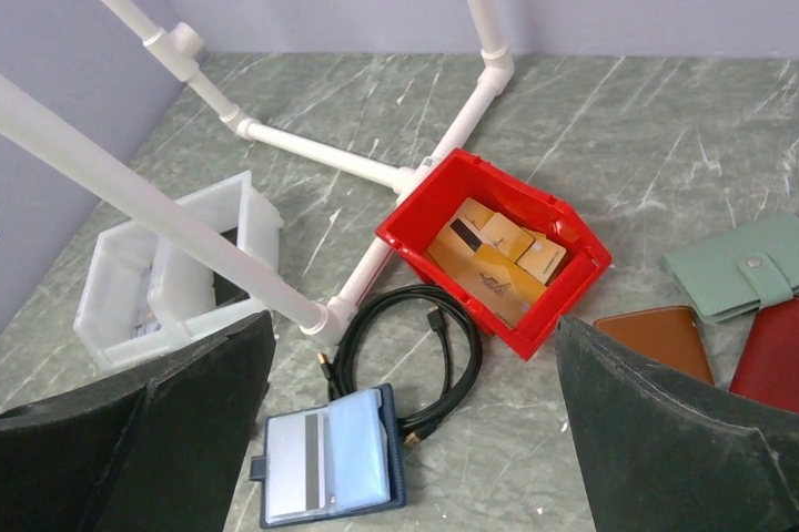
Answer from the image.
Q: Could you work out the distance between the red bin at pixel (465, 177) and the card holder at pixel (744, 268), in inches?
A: approx. 10.2 inches
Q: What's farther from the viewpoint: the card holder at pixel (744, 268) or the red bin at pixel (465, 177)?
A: the red bin
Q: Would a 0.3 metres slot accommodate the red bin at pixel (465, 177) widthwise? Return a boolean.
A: true
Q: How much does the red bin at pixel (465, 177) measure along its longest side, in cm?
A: approx. 18.3 centimetres
